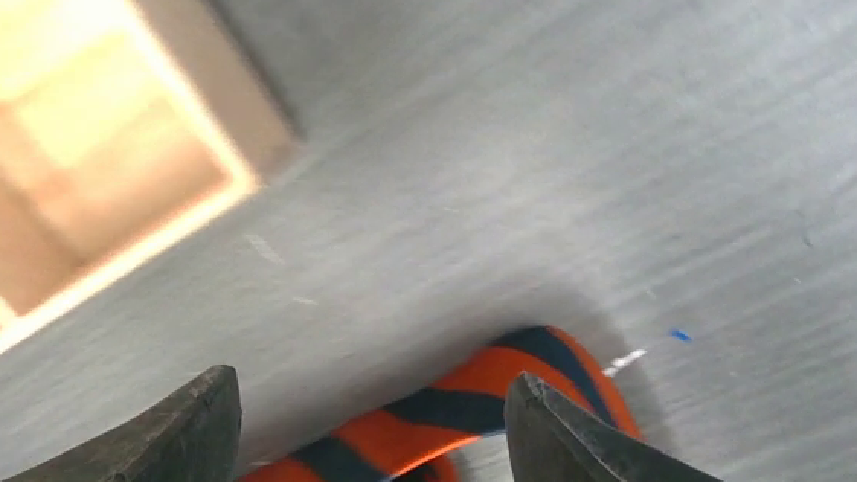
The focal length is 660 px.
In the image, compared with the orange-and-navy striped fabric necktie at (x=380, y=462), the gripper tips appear higher.
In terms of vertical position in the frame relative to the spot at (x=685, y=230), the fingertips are further down.
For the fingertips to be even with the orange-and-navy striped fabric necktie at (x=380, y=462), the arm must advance 4.0 cm.
